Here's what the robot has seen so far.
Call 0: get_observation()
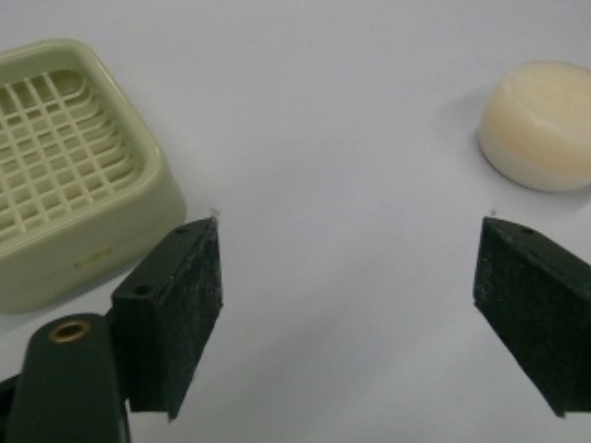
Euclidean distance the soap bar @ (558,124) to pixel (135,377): 19cm.
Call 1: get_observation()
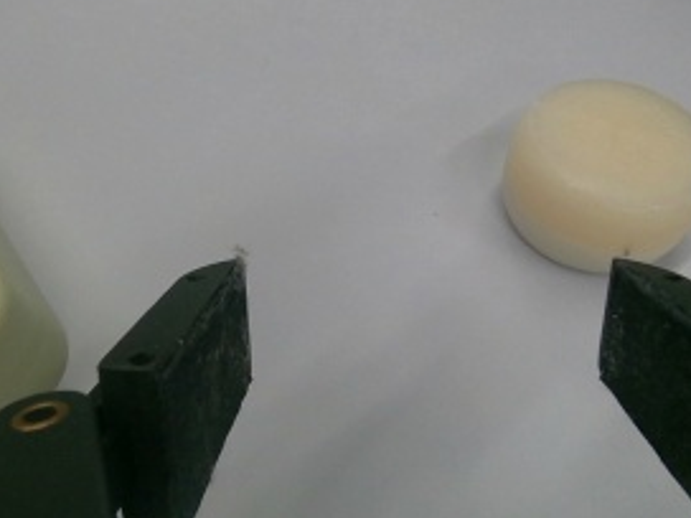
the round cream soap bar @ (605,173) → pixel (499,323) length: 6cm.
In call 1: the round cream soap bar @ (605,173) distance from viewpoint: 17cm.
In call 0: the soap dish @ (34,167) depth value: 18cm.
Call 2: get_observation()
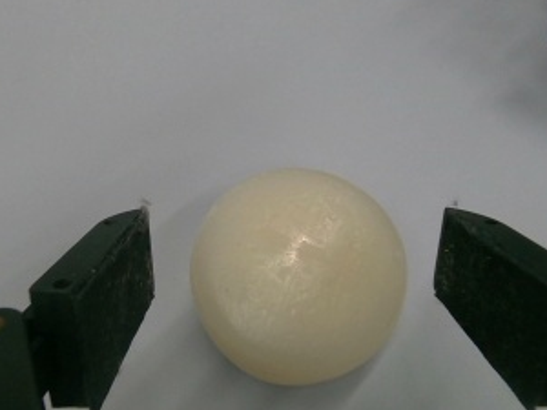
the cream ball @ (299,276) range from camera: 11cm.
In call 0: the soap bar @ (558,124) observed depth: 17cm.
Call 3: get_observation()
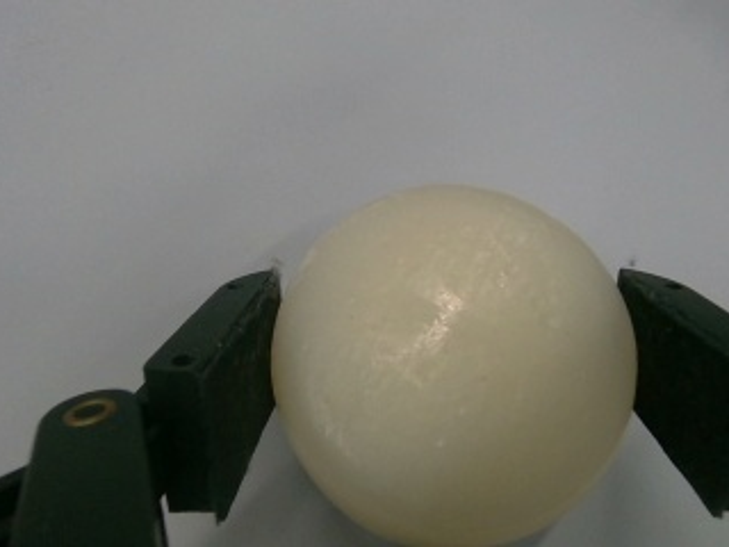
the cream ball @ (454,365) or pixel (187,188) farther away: Pixel (187,188).
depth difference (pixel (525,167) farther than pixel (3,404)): 2cm.
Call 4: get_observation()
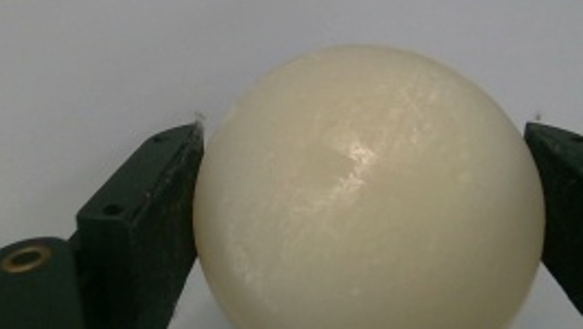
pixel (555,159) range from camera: 8cm.
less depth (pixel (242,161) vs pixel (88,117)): Pixel (242,161).
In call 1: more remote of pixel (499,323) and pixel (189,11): Pixel (189,11).
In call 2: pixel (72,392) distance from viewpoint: 7cm.
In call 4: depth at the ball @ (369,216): 7cm.
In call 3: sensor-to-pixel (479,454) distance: 7cm.
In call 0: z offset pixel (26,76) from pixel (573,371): 13cm.
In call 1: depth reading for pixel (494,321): 18cm.
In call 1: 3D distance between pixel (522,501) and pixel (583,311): 7cm.
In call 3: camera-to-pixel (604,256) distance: 13cm.
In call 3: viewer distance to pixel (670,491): 10cm.
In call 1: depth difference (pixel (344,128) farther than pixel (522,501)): 8cm.
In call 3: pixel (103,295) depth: 13cm.
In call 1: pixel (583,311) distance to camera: 18cm.
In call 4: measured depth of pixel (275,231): 8cm.
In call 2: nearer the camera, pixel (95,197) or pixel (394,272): Pixel (394,272).
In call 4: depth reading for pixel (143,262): 7cm.
